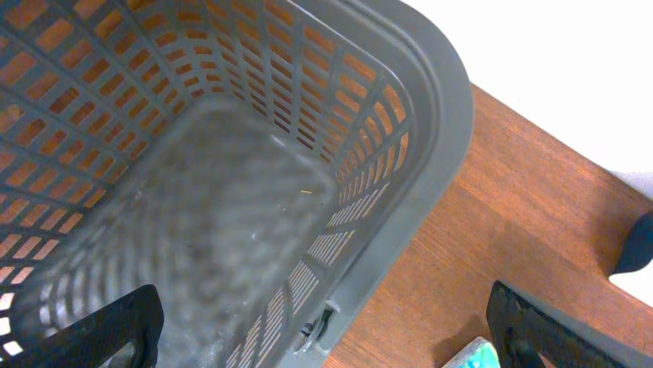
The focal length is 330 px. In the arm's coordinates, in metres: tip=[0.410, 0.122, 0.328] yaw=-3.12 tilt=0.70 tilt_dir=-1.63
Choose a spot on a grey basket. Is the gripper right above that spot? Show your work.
Grey basket: pixel (328, 81)
Going straight down, the gripper lands at: (317, 288)
Error right in the image: about 0.008 m
Error up in the image: about 0.152 m
Image right, in the arm's axes = (cos(yaw), sin(yaw)) = (cos(-3.12), sin(-3.12)) = (-1.000, -0.022)
Image up, in the arm's axes = (-sin(yaw), cos(yaw)) = (0.022, -1.000)
Move = error right * image right + error up * image up = 0.008 * (-1.000, -0.022) + 0.152 * (0.022, -1.000) = (-0.005, -0.152) m
Goal = tip + move = (0.410, 0.122) + (-0.005, -0.152) = (0.405, -0.030) m
Distance to move = sqrt((-0.005)^2 + (-0.152)^2) = 0.152 m
Lined up (within 0.02 m)? 0.152 >= 0.02, so no
